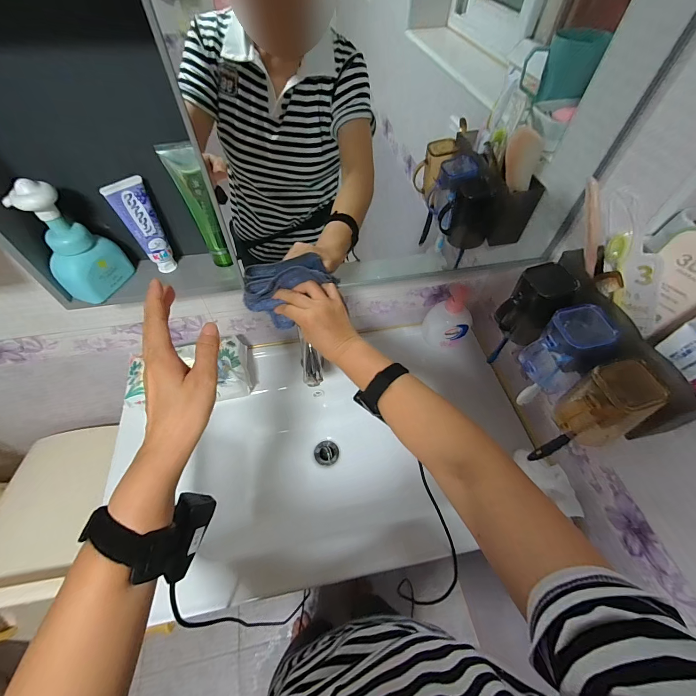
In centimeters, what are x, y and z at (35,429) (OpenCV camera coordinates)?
(-75.7, 19.8, 77.9)

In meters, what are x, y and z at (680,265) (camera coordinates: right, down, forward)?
(0.343, -0.085, 0.331)

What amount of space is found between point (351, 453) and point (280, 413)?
0.197 m

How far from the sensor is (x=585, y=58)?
48.4 centimetres

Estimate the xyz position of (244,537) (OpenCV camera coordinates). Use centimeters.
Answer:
(-21.9, 40.2, 68.1)

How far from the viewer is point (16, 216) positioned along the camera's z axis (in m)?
0.368

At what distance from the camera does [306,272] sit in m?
0.443

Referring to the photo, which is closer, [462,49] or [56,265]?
[56,265]

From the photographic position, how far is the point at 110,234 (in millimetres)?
463

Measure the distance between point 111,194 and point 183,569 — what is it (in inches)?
16.77

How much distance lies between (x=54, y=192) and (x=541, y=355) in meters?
0.629

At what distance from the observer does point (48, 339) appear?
2.007ft

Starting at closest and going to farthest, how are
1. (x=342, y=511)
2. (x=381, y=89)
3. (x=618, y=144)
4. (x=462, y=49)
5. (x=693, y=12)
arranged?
(x=693, y=12) < (x=618, y=144) < (x=342, y=511) < (x=462, y=49) < (x=381, y=89)

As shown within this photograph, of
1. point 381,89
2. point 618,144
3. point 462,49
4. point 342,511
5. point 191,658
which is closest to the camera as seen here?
point 618,144

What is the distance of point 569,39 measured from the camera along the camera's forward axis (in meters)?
0.497

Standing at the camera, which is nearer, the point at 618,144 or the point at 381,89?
the point at 618,144

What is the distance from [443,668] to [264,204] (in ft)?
2.976

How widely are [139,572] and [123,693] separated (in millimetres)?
82

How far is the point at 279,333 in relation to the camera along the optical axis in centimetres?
75.1

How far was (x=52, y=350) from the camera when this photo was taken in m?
0.625

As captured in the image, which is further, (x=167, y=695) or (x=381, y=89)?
(x=381, y=89)

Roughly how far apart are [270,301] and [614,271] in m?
0.427

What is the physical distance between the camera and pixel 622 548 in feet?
1.585
